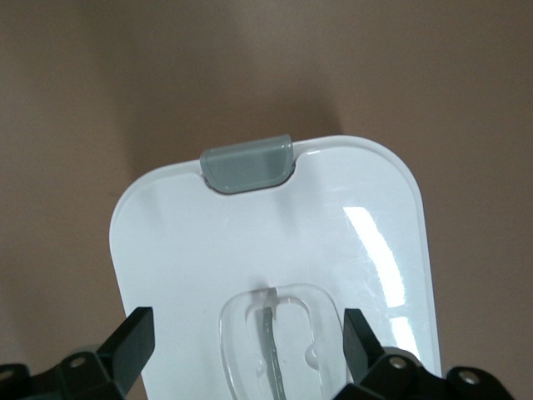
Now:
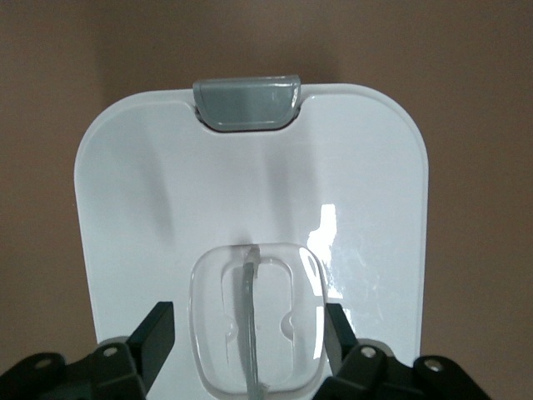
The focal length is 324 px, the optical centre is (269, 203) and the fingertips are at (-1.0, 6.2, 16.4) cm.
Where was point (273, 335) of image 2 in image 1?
[299, 367]
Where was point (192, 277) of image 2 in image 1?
[220, 323]
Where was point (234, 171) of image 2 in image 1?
[244, 226]
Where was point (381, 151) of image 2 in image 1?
[373, 192]
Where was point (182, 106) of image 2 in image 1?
[193, 177]
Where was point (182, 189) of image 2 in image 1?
[202, 247]
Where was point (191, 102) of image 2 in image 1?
[199, 172]
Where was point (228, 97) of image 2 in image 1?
[230, 164]
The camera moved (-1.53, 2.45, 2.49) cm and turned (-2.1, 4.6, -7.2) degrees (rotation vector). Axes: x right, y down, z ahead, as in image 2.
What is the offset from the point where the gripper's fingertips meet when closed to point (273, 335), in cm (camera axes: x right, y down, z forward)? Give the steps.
Match in image 1: (299, 367)
Lens distortion: small
Corrected for the turn = (299, 367) rotated by (2.1, -4.6, 7.2) degrees = (253, 353)
Shift in x = 253 - 273 = -20 px
Pixels from centre = 253 - 269 = -16 px
Depth = (focal length * move right - pixels from centre * move ahead) / shift = (324 * (-1.53) - (-16) * 2.49) / (-20) = (-495.72 - (-39.84)) / (-20) = -455.88 / (-20) = 22.8 cm
Right of the camera = (x - centre x) * depth / focal length = (273 - 269) * 22.8 / 324 = 0.3 cm
Down from the camera = (y - centre y) * depth / focal length = (335 - 203) * 22.8 / 324 = 9.3 cm
Offset = (right, down, depth) - fingertips = (0.3, 9.3, 22.8) - (-1.0, 6.2, 16.4) = (1.3, 3.1, 6.4) cm
Would the fingertips close on that exact spot? no
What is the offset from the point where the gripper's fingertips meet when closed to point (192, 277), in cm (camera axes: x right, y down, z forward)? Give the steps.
Match in image 1: (220, 323)
Lens distortion: small
Corrected for the turn = (220, 323) rotated by (2.1, -4.6, 7.2) degrees = (180, 303)
Shift in y = 303 - 277 = 26 px
Pixels from centre = 303 - 203 = 100 px
Depth = (focal length * move down - pixels from centre * move ahead) / shift = (324 * 2.45 - 100 * 2.49) / 26 = (793.8 - 249) / 26 = 544.8 / 26 = 21.0 cm
Right of the camera = (x - centre x) * depth / focal length = (192 - 269) * 21.0 / 324 = -5.0 cm
Down from the camera = (y - centre y) * depth / focal length = (277 - 203) * 21.0 / 324 = 4.8 cm
Offset = (right, down, depth) - fingertips = (-5.0, 4.8, 21.0) - (-1.0, 6.2, 16.4) = (-4.0, -1.4, 4.6) cm
Would the fingertips close on that exact spot? no
